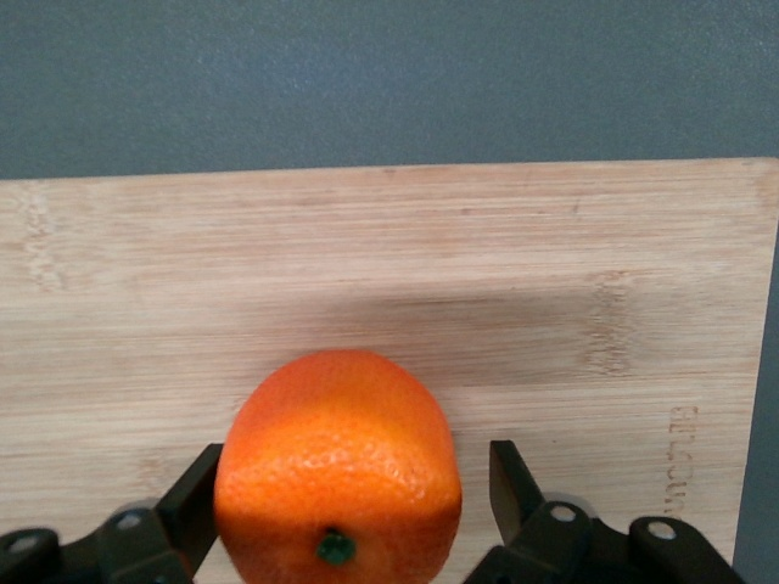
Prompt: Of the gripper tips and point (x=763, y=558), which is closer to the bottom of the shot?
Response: point (x=763, y=558)

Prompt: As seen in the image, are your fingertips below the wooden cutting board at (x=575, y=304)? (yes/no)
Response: yes

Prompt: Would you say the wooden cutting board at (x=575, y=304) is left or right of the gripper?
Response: right

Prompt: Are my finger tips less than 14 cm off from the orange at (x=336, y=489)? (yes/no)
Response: yes

